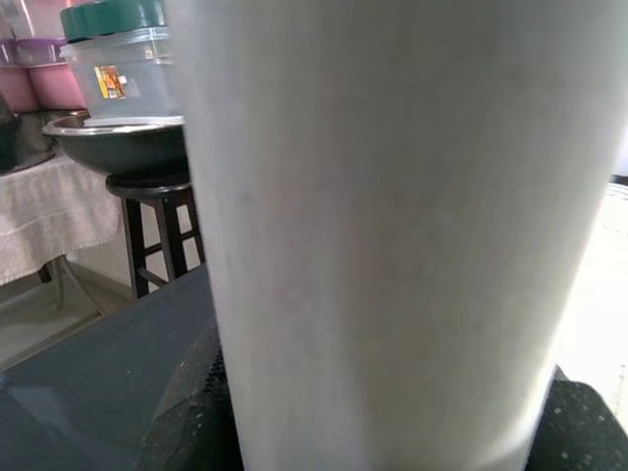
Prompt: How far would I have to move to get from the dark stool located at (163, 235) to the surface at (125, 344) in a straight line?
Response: ~0.570 m

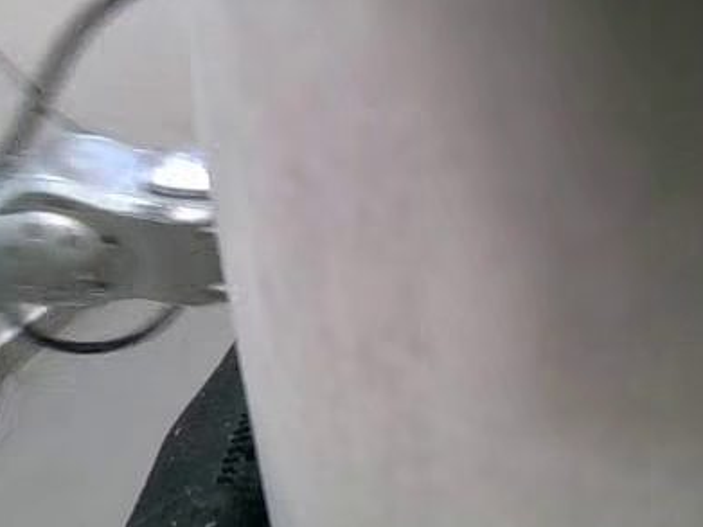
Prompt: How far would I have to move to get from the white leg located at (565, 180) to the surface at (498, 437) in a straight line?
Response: ~0.022 m

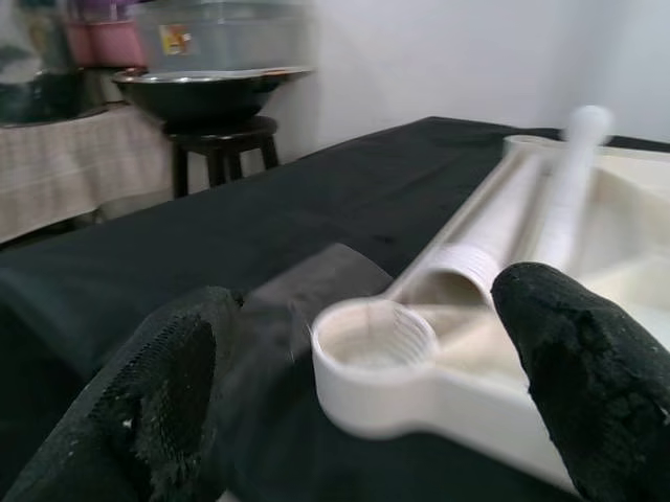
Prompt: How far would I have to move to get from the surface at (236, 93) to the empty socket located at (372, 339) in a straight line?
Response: ~0.778 m

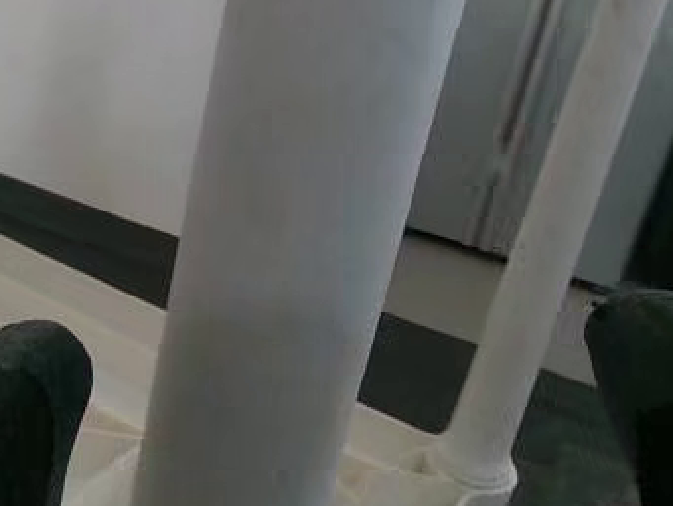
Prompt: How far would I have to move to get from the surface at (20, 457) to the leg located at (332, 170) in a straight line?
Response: ~0.047 m

